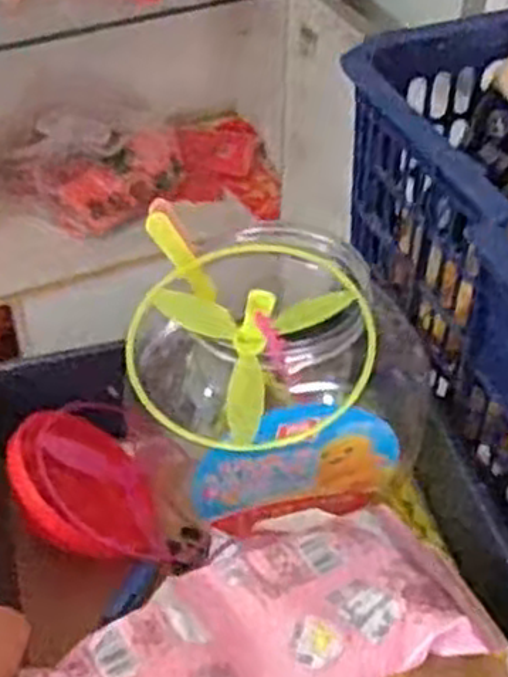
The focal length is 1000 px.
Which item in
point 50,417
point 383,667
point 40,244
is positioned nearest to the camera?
point 383,667

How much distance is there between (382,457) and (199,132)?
1124mm

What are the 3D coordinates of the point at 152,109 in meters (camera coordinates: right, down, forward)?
(-0.169, -0.378, 1.659)

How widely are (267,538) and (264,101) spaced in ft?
4.066

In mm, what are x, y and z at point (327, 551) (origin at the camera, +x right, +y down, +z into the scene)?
(40, 116, 541)

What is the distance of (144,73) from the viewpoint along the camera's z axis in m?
1.594

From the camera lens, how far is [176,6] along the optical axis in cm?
144.9

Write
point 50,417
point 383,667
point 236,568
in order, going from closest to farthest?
point 383,667, point 236,568, point 50,417

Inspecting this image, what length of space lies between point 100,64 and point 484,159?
100.1 centimetres

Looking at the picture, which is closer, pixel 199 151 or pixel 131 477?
pixel 131 477

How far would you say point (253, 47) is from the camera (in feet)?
5.369

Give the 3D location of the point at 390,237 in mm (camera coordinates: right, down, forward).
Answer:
(94, -69, 696)

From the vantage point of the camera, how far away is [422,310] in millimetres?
663

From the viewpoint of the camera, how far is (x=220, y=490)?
57.7 centimetres

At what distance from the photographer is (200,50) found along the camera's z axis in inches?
63.50

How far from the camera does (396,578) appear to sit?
520mm

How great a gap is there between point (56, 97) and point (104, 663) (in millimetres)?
1223

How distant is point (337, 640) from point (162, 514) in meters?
0.191

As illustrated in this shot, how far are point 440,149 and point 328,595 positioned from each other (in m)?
0.260

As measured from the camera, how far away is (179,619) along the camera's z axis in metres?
0.495

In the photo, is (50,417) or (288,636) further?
(50,417)

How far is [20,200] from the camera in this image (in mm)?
1517

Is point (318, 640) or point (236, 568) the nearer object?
point (318, 640)
